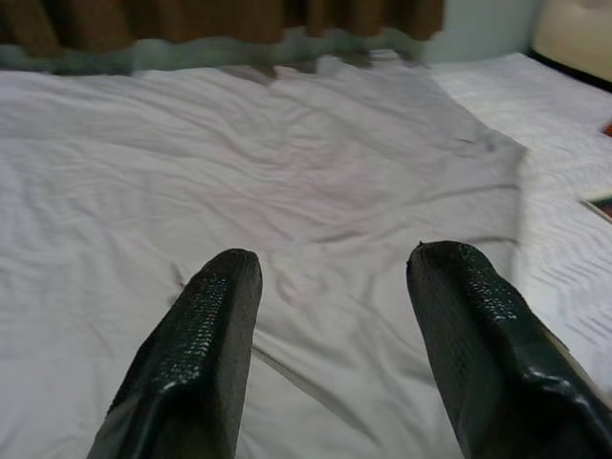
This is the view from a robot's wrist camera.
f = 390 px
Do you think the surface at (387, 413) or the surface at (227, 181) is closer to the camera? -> The surface at (387, 413) is nearer.
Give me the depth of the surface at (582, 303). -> I'd say 45.5 cm.
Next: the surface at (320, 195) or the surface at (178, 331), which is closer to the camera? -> The surface at (178, 331) sits closer.
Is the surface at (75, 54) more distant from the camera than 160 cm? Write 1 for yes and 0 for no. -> 0
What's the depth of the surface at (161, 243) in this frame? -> Around 51.3 cm.
